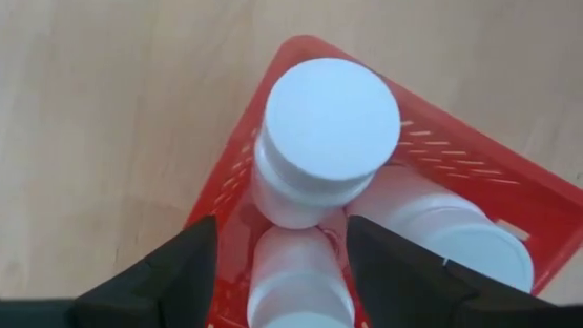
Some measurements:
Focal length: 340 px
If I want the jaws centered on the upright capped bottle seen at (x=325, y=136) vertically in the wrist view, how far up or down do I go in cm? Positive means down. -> -3.7
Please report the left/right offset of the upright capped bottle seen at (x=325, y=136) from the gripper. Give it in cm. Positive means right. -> 0.9
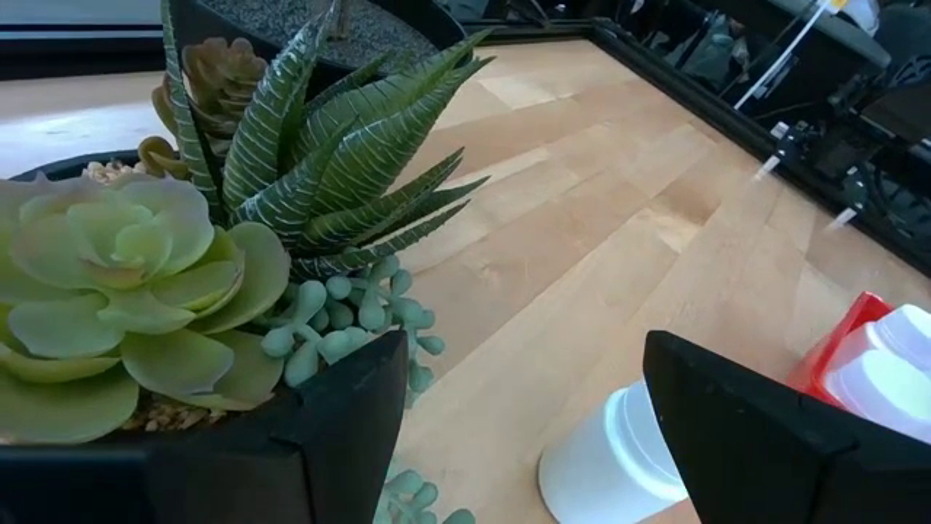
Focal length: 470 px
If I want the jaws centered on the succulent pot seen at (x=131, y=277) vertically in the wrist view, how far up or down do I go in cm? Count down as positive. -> -1.9
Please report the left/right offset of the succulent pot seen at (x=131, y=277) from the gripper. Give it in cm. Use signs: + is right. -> -8.2
